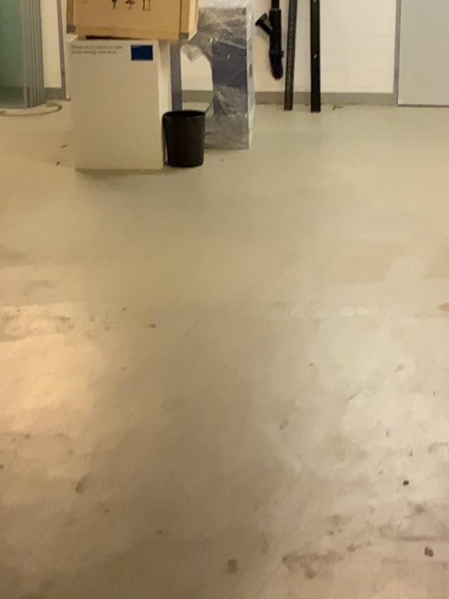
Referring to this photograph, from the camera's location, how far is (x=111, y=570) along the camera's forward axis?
2793 mm

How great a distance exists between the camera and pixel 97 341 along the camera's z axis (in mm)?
4162

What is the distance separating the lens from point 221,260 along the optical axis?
4.92m

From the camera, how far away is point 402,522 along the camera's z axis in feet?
9.80

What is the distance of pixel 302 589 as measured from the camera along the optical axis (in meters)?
2.71

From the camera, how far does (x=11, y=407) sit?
365cm

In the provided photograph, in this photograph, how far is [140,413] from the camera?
11.8ft

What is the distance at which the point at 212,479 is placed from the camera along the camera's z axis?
10.5ft
